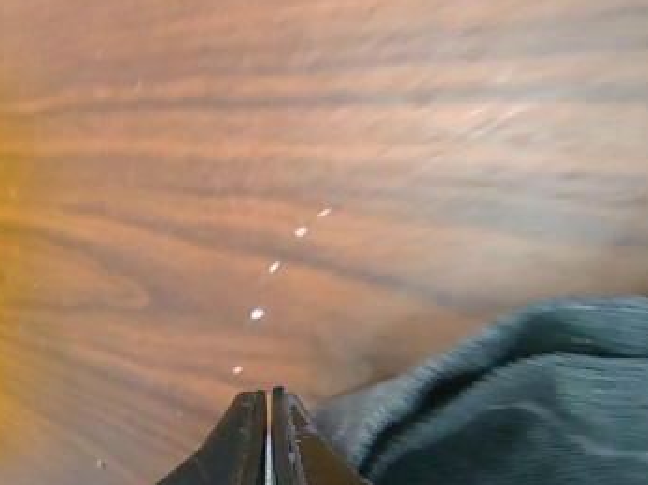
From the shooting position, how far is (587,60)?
0.114m

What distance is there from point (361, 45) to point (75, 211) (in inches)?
5.10

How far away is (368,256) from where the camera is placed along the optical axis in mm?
149

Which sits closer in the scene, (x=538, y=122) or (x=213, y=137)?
(x=538, y=122)

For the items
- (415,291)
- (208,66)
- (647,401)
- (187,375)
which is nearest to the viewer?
(647,401)

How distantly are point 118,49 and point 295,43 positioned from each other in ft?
0.228

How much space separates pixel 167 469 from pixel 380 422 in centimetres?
10.4

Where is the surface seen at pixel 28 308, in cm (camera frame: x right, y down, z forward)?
(-11.3, 2.5, 27.4)

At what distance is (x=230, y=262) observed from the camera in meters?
0.181

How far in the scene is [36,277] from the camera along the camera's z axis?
264 millimetres

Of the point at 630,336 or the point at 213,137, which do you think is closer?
the point at 630,336

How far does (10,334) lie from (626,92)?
25.7cm

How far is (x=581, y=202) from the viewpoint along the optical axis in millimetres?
116

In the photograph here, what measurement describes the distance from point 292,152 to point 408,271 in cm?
3.8

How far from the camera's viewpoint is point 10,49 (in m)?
0.250

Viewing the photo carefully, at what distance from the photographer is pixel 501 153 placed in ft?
0.412

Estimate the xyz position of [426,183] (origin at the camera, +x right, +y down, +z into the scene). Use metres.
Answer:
(0.018, -0.010, 0.137)

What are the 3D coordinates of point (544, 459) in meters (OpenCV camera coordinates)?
(0.037, 0.036, 0.122)

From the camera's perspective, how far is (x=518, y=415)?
0.408ft

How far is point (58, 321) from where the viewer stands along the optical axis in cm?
25.6

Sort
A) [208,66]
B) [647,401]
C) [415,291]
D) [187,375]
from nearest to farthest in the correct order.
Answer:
[647,401]
[415,291]
[208,66]
[187,375]

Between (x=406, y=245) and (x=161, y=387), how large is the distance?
0.344 ft

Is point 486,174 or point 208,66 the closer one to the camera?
point 486,174
